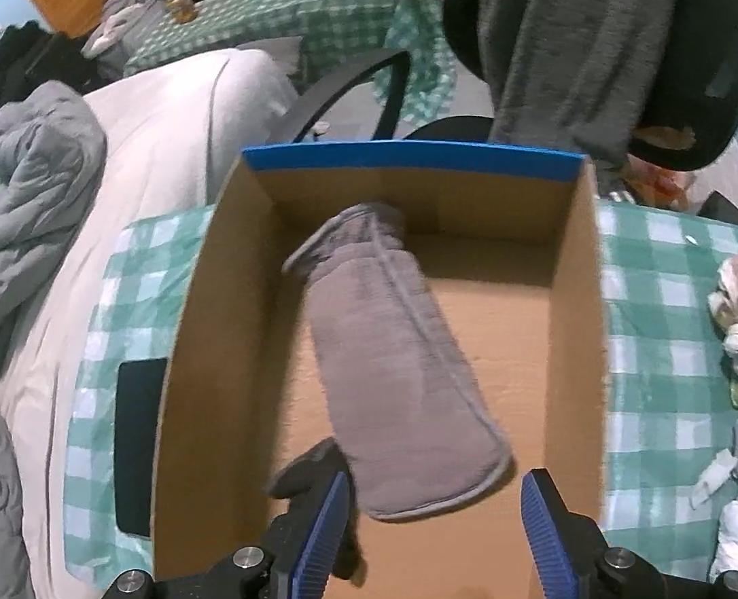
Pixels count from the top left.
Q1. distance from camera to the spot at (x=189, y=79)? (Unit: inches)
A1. 38.1 in

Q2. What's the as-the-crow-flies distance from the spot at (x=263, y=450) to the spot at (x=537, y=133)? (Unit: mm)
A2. 588 mm

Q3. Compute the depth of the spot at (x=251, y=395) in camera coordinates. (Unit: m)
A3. 0.310 m

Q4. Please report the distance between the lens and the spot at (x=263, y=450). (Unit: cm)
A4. 30.2 cm

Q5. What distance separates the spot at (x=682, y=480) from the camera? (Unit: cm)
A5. 22.8 cm

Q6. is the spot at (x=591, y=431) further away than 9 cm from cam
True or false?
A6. true

